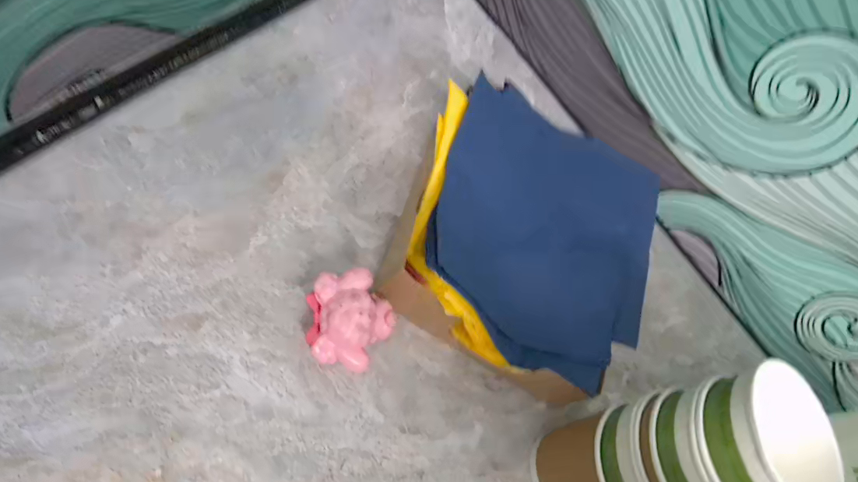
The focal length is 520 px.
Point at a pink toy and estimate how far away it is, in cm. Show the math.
Location: (353, 315)
Endpoints: (314, 319), (395, 321)
Span in pixels = sqrt((395 - 314)**2 + (321 - 319)**2) = 81 px
True span ~ 6.2 cm
Depth = focal length * true span / span in pixels = 520 * 6.2 / 81 = 39.8 cm
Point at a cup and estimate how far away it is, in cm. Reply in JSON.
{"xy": [778, 419], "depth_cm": 31.0}
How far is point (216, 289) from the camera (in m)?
0.38
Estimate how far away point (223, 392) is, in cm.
35.8
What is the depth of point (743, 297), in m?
0.72
